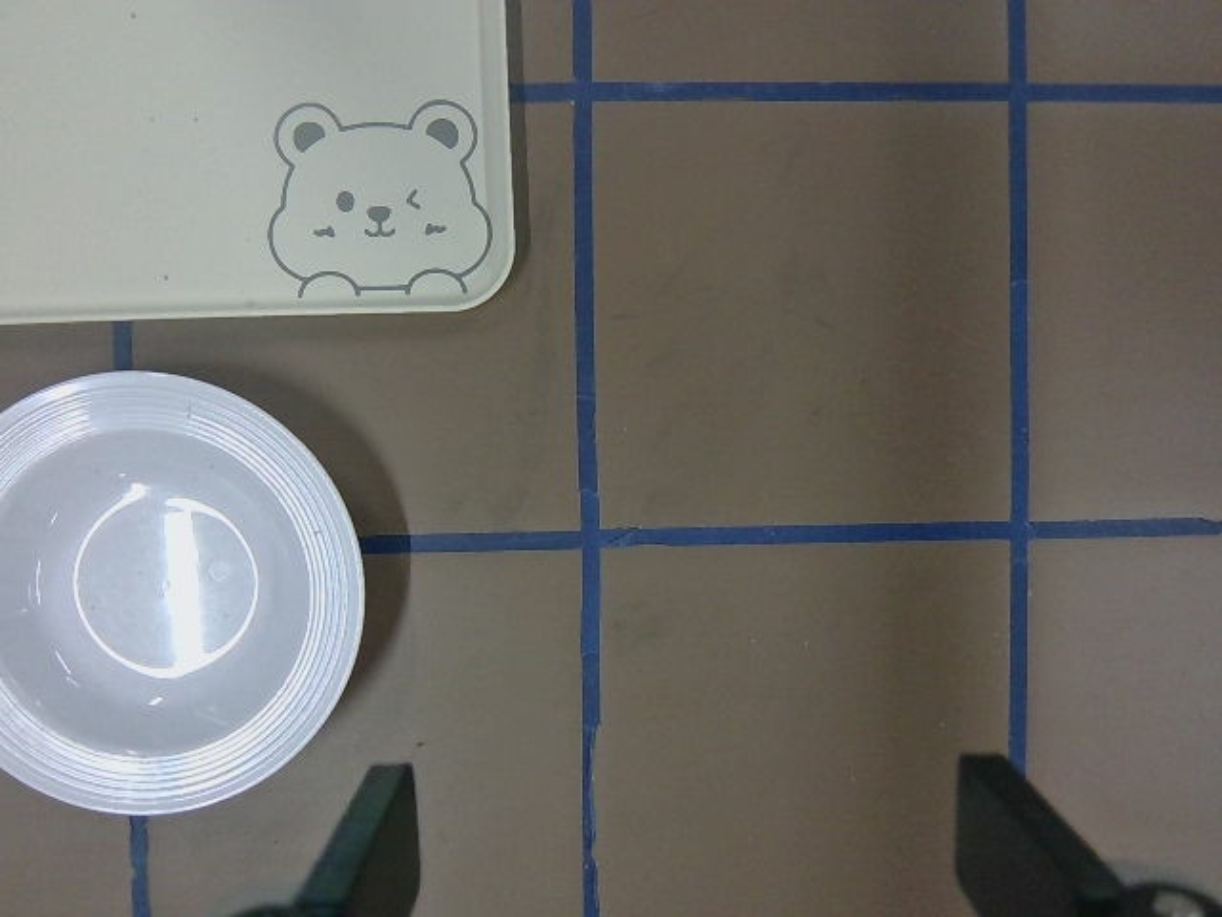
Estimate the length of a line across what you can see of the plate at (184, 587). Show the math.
Physical size ≈ 21.9 cm
Edge pixels: (181, 377), (181, 809)
Size in the image = 809 - 377 = 432 px
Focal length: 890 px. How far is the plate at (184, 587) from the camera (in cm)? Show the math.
Depth = focal length × physical size / size in the image = 890 × 21.9 / 432 = 45.1 cm
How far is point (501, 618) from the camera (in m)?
0.481
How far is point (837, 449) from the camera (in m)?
0.484
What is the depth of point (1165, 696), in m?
0.498
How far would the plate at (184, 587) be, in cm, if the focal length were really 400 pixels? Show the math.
Depth = focal length × physical size / size in the image = 400 × 21.9 / 432 = 20.3 cm
